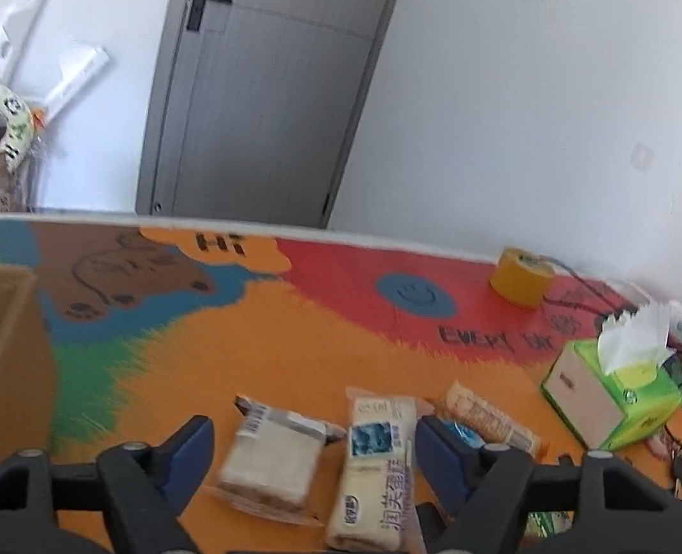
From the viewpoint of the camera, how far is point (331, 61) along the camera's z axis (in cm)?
178.4

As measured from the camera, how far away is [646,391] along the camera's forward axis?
35.0cm

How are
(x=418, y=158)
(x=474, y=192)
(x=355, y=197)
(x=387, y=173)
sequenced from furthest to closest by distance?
1. (x=355, y=197)
2. (x=387, y=173)
3. (x=418, y=158)
4. (x=474, y=192)

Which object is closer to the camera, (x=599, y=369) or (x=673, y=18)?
(x=599, y=369)

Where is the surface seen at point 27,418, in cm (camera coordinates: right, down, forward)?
(-13.9, 6.0, 17.0)

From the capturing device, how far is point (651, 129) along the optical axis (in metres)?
0.76

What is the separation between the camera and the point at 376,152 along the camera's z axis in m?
1.79

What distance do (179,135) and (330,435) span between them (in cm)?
171.1

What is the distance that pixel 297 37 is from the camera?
1685mm

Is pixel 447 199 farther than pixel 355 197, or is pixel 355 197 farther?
pixel 355 197

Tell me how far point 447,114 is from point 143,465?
57.52 inches

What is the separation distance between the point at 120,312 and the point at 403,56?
5.285ft

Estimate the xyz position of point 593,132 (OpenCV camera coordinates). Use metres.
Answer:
(0.553, -0.323, 0.901)

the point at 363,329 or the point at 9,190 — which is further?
the point at 9,190

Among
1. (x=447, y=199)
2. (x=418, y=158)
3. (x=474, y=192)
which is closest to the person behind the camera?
(x=474, y=192)

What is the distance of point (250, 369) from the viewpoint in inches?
13.30

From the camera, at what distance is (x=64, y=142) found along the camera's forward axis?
154.5 centimetres

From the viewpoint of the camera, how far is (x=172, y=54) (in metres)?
1.55

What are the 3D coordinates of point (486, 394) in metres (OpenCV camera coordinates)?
(0.128, 0.101, 0.392)

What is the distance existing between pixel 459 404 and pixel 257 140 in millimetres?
1714

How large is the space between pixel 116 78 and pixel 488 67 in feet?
4.20

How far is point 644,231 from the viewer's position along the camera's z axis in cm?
78.6

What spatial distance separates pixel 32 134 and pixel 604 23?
1.64 m
